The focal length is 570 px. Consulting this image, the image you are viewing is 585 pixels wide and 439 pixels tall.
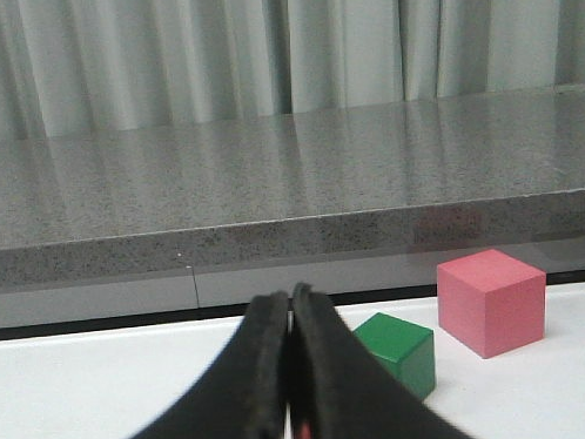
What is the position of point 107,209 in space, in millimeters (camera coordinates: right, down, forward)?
(-205, -11, 639)

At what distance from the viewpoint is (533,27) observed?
3.694ft

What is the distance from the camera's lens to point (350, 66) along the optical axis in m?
1.135

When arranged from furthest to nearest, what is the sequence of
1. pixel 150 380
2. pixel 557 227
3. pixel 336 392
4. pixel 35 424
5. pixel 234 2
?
pixel 234 2
pixel 557 227
pixel 150 380
pixel 35 424
pixel 336 392

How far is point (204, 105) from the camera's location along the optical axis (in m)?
1.153

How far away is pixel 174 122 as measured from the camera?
1.198 meters

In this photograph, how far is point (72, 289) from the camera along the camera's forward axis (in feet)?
1.870

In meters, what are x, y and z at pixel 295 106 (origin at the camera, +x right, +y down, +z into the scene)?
(0.006, -0.229, 1.155)

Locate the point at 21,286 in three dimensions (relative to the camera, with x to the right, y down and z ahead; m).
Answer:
(-0.264, 0.065, 0.566)

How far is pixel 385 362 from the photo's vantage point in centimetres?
39.7

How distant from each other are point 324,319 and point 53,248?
1.629ft

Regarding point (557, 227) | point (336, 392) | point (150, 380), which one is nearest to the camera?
point (336, 392)

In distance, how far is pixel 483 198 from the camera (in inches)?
20.99

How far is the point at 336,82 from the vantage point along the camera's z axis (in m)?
1.169

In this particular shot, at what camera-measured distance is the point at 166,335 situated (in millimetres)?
558

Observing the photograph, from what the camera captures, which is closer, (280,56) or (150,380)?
(150,380)

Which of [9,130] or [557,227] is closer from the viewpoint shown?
[557,227]

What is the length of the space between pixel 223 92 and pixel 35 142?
0.392 meters

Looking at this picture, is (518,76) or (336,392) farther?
(518,76)

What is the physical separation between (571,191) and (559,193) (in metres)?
0.011

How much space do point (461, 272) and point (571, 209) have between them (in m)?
0.139

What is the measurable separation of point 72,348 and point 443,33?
88.9 centimetres
